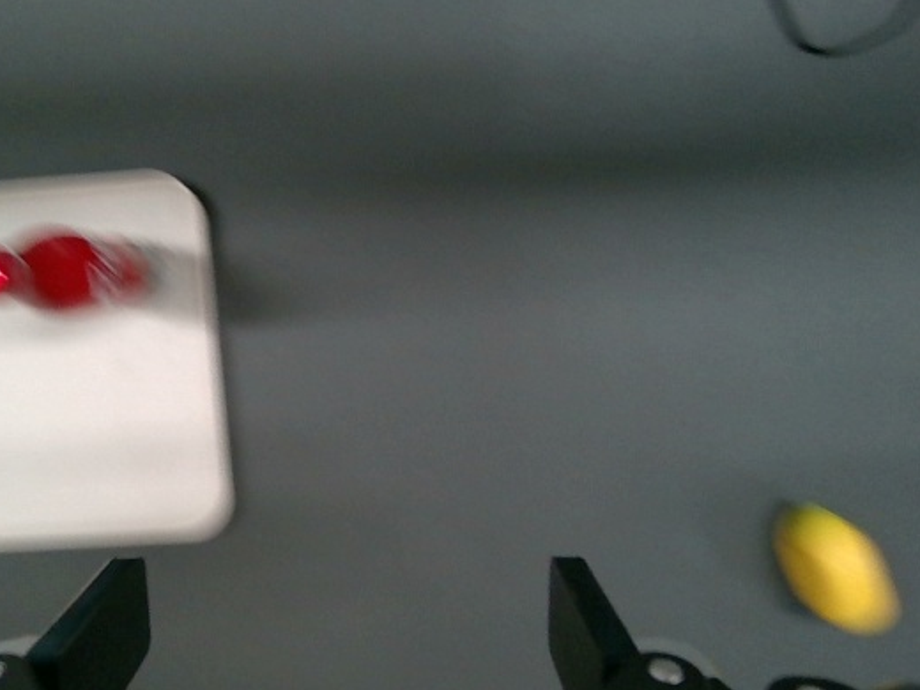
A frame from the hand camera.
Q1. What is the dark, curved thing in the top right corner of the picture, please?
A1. It looks like a thin, dark, curved loop, possibly part of a cable.

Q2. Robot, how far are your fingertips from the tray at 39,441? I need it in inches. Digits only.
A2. 17.0

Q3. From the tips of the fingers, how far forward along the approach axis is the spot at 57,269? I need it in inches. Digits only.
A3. 7.5

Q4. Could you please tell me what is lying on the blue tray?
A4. The tray is actually white, and a shiny red object is lying on it.

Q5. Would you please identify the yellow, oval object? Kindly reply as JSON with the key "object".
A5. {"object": "lemon"}

